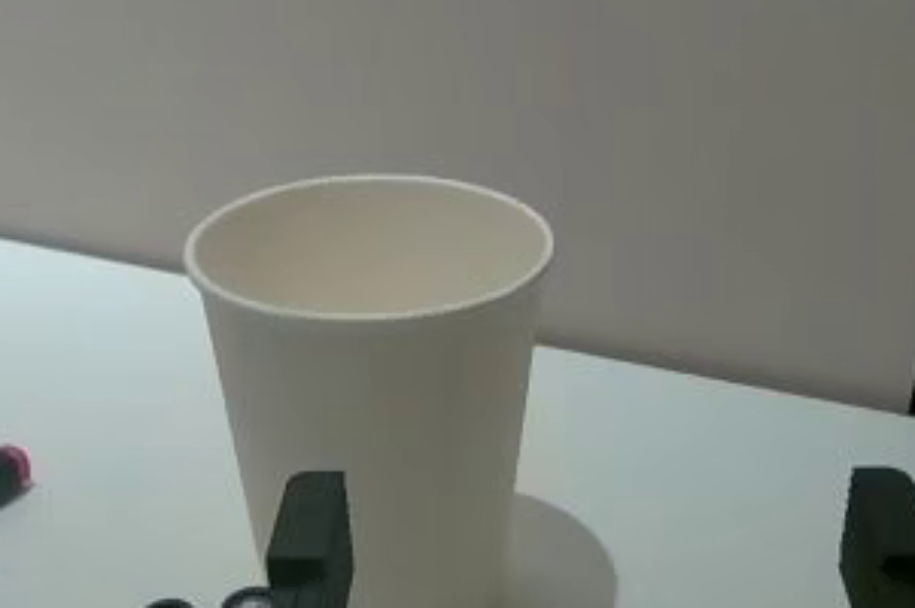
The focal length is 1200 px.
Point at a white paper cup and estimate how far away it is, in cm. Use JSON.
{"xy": [417, 266], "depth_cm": 33.4}
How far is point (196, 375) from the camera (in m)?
0.458
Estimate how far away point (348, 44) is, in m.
0.468
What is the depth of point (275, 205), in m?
0.329
